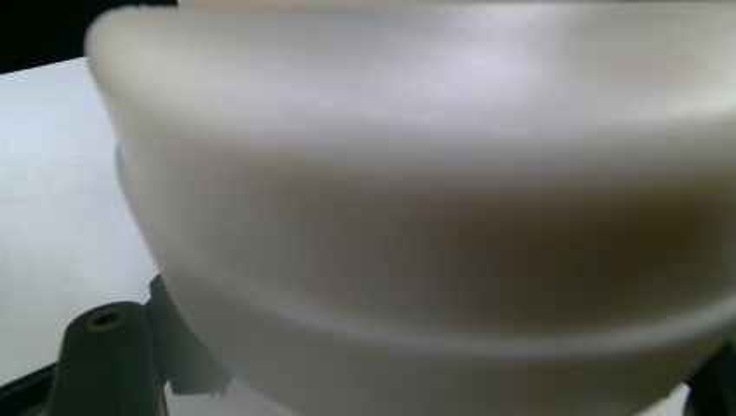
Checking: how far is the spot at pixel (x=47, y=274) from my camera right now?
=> ~15.6 cm
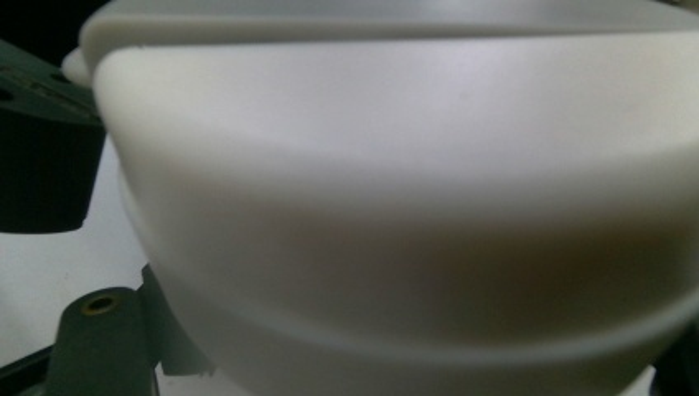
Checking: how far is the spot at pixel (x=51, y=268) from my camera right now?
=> ~16.0 cm
